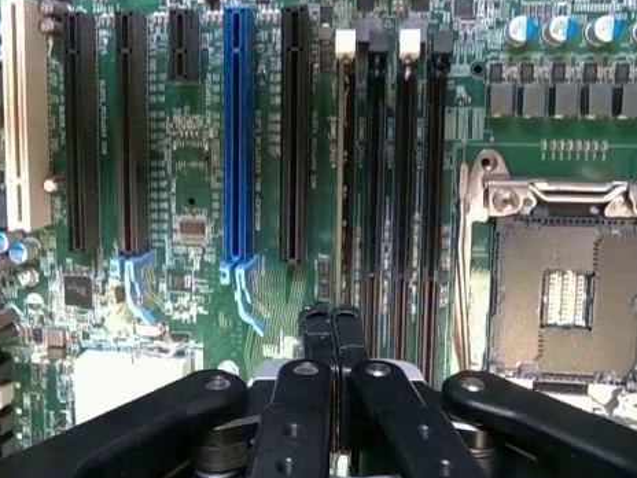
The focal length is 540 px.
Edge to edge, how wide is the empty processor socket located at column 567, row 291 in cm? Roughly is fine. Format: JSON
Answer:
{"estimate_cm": 5}
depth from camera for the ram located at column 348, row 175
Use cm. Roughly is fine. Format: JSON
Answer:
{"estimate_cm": 19}
